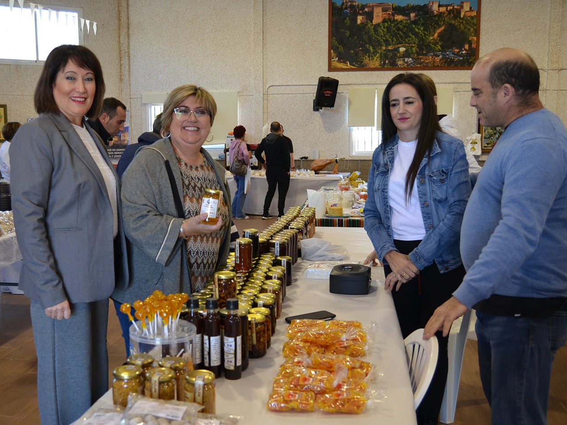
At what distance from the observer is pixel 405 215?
2.24 meters

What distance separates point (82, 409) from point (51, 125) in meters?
1.02

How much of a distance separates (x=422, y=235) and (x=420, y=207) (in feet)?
0.40

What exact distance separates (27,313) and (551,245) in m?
4.19

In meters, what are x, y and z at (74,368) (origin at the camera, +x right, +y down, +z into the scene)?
(-0.75, 0.56, 1.85)

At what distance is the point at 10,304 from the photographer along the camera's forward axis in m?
4.68

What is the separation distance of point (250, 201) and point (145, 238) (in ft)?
26.2

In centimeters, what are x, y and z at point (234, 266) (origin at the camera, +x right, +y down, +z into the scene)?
(-20, 22, 210)

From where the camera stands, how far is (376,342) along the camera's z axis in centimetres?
173

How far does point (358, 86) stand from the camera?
1204cm

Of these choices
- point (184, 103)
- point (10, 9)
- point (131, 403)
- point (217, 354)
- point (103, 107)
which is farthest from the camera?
point (10, 9)

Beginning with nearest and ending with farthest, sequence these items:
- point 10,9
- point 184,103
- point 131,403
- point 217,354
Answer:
point 131,403
point 217,354
point 184,103
point 10,9

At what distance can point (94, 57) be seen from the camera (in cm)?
195

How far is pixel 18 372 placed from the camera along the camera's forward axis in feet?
10.8

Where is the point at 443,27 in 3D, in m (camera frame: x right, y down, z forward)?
(3.56, -4.11, 11.66)

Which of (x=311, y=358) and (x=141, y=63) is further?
(x=141, y=63)

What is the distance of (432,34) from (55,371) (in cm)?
1165

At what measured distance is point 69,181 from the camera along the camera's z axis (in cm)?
177

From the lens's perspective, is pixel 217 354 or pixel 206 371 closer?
pixel 206 371

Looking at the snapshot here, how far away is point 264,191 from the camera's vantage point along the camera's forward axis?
9.81m

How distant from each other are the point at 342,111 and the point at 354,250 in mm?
9425

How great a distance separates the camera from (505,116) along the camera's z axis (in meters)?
1.70

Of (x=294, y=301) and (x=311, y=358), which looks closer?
(x=311, y=358)
